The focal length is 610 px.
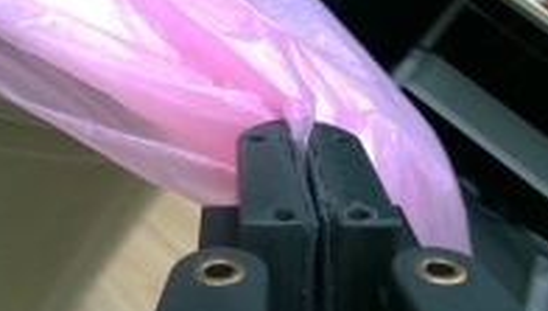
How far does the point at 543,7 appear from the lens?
1.38 meters

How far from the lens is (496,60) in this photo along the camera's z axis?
194.6cm

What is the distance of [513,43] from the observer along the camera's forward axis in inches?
74.91

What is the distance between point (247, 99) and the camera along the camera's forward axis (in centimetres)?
11.6

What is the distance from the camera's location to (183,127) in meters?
0.12

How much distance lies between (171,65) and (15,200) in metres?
0.12

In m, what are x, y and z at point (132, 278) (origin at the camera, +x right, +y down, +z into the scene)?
(-0.091, 0.079, 0.389)

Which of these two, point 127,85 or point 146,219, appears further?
point 146,219

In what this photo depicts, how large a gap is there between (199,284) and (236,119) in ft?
0.17

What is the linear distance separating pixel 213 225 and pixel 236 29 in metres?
0.05

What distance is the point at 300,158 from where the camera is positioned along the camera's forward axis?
0.10 m

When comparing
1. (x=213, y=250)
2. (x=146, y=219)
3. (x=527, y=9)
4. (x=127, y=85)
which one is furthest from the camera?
(x=527, y=9)

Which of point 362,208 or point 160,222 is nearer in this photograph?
point 362,208

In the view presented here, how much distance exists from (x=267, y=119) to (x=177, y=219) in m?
0.34

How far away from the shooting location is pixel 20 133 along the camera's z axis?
0.18 metres

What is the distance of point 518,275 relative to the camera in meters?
1.97

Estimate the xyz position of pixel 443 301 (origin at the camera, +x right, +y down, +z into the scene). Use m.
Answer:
(0.017, 0.015, 0.064)

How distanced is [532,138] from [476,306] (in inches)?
79.60

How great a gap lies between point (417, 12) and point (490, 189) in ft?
2.31

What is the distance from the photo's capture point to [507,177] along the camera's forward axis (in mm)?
2164

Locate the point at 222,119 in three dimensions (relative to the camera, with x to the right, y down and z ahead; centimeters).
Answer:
(-1.0, -0.7, 11.5)

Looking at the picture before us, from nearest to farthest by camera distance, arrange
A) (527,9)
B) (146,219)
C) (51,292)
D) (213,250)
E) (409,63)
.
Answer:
1. (213,250)
2. (51,292)
3. (146,219)
4. (527,9)
5. (409,63)
